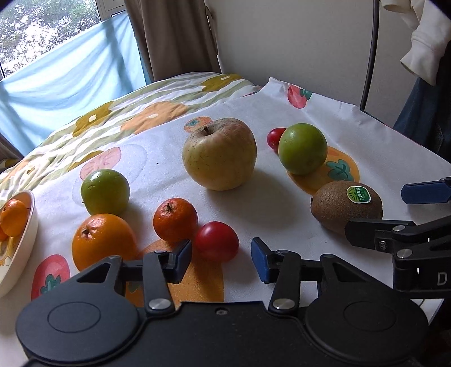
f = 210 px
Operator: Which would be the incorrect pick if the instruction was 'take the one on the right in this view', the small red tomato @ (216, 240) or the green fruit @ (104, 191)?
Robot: The green fruit.
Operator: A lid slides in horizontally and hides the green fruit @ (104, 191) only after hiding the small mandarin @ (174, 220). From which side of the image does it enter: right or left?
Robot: Right.
